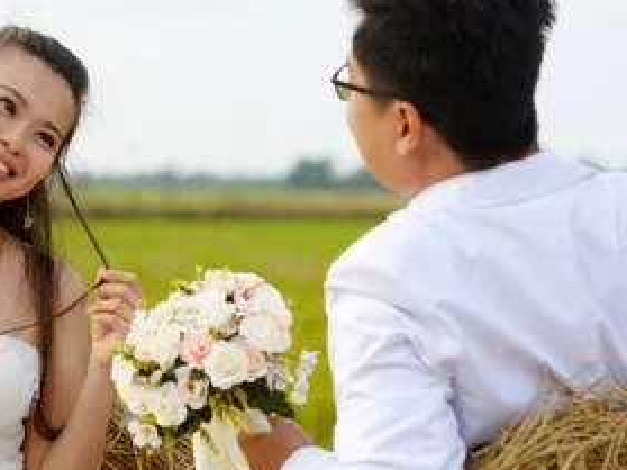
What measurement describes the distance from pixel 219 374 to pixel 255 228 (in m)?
36.3

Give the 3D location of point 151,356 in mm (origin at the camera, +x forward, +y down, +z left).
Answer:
(2828, 207, 276)

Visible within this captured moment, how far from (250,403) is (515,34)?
76 centimetres

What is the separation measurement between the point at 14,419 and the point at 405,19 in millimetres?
1456

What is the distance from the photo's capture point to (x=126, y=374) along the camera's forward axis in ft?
9.41

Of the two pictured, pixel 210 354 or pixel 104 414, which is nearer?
pixel 210 354

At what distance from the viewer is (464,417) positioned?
2.66 meters

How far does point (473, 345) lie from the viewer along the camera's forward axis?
8.35 feet

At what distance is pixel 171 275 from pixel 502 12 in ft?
56.0

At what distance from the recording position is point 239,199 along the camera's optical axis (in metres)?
50.2

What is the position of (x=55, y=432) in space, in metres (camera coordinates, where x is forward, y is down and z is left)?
(3.67, 0.44, 0.57)

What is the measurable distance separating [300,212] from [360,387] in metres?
46.4

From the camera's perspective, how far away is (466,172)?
269cm

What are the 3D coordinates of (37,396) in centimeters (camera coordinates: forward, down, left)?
(365, 36, 61)

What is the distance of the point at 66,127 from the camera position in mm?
3634

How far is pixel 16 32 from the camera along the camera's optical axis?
12.0ft

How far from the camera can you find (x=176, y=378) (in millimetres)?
2813

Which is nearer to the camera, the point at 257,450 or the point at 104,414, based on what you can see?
the point at 257,450

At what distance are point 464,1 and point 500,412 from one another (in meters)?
0.65

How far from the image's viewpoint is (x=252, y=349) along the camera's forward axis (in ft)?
9.21
